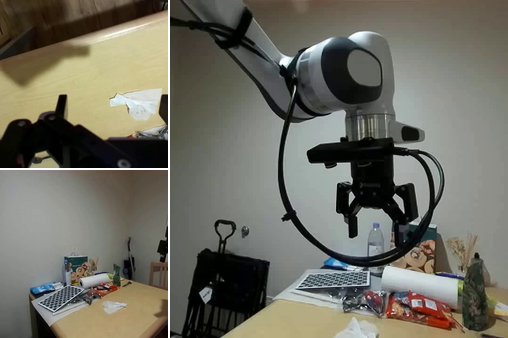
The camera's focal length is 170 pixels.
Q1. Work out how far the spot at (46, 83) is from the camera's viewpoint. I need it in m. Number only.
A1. 0.522

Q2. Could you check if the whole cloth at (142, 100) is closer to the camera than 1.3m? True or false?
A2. true

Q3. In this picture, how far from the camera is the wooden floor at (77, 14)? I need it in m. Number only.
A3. 1.146

